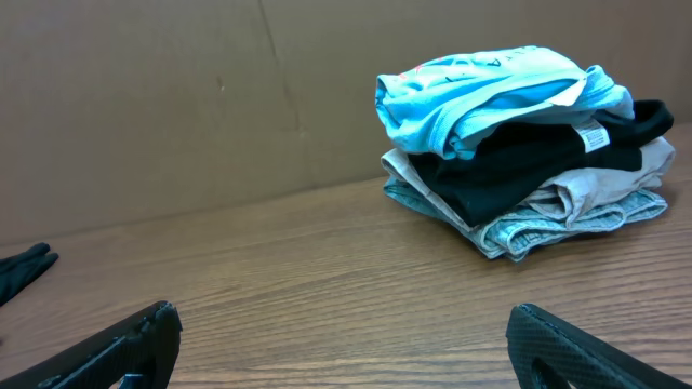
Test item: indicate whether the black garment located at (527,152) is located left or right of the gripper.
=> Right
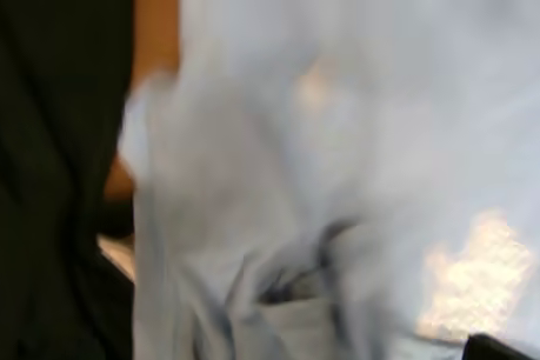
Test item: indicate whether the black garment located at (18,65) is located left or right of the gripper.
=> Left
